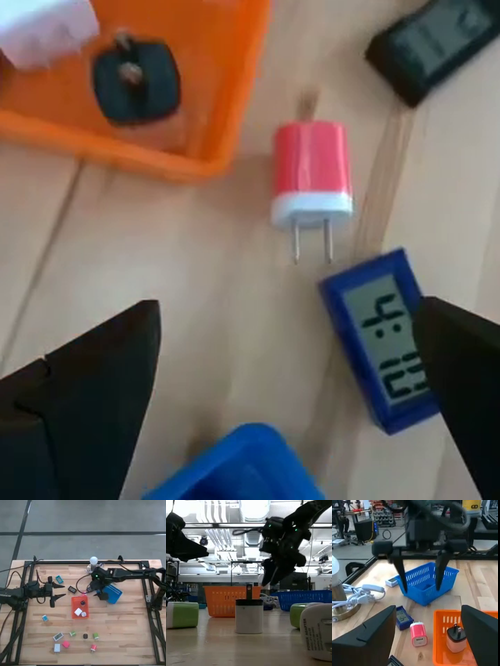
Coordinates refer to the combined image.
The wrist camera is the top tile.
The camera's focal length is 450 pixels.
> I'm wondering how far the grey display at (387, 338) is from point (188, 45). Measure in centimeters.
15.4 cm.
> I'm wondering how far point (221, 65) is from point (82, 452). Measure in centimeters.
17.5 cm.
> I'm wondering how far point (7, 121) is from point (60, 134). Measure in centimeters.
1.6 cm.
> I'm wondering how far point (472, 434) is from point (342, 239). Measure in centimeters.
12.3 cm.
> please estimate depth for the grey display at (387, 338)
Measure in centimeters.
18.1 cm.
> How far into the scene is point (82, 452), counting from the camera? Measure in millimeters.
69 mm.
